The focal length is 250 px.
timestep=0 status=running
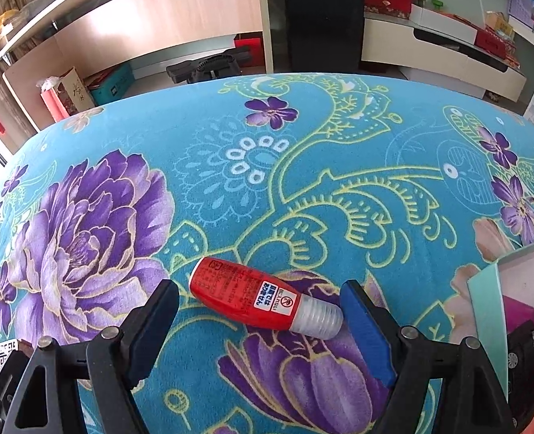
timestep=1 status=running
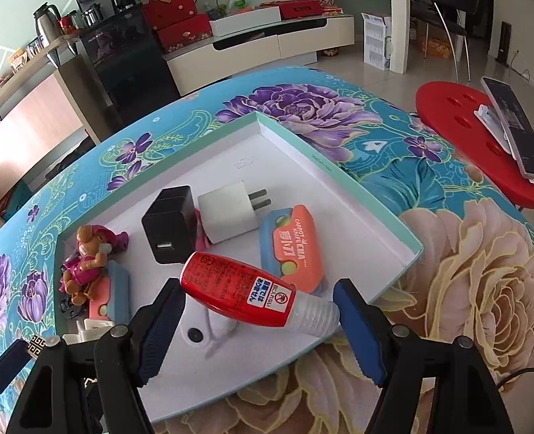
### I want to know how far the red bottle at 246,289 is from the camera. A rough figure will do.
around 10 cm

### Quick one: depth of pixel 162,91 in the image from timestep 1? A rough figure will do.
around 107 cm

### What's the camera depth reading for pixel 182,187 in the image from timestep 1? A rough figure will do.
around 19 cm

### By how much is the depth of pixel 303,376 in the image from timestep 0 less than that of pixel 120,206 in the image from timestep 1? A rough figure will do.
15 cm

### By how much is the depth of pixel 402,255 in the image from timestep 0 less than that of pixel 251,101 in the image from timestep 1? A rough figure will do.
20 cm

